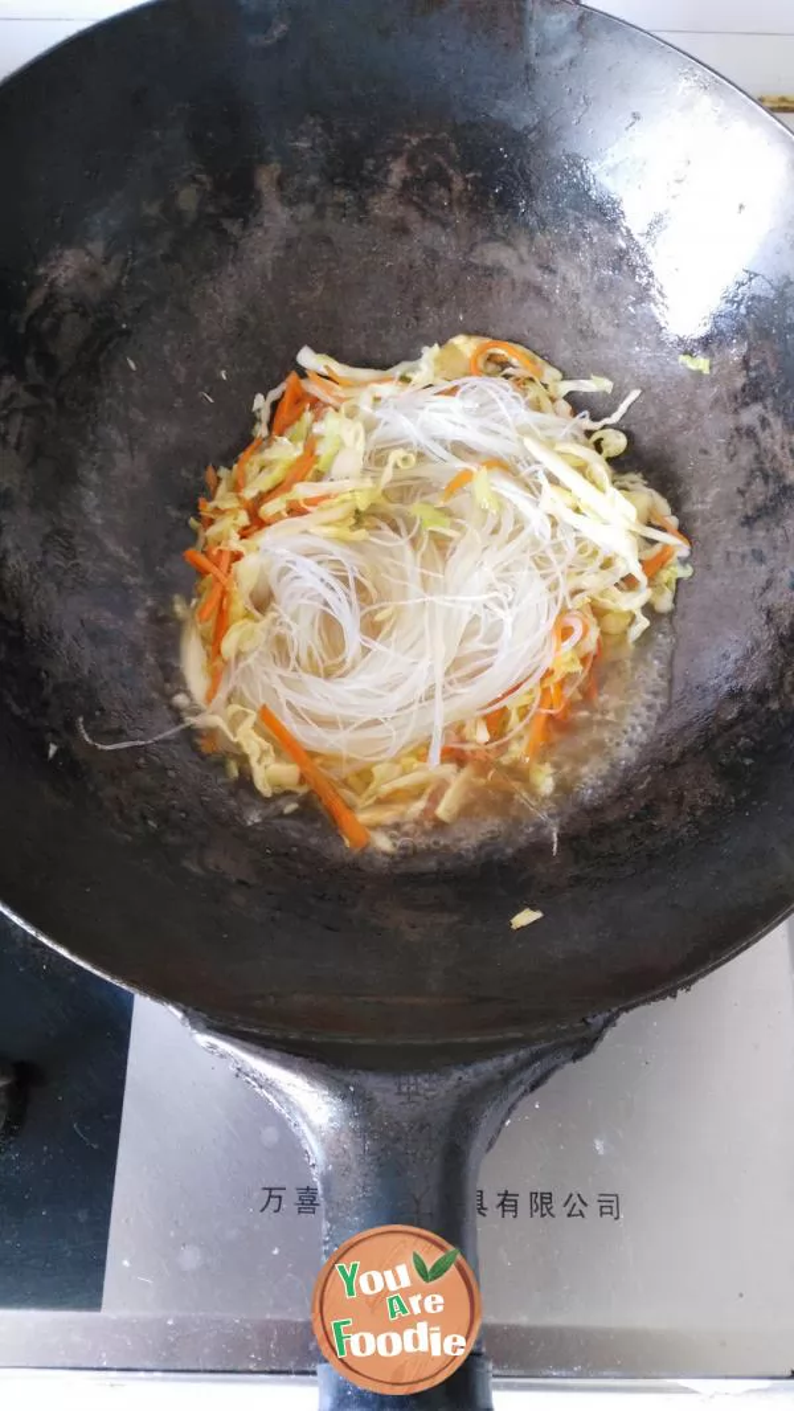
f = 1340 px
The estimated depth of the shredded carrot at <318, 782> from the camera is 48.1 centimetres.
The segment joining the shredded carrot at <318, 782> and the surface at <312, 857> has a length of 3.1 centimetres.
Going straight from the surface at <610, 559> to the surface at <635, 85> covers 17.0 centimetres.
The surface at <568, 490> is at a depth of 51.8 centimetres.
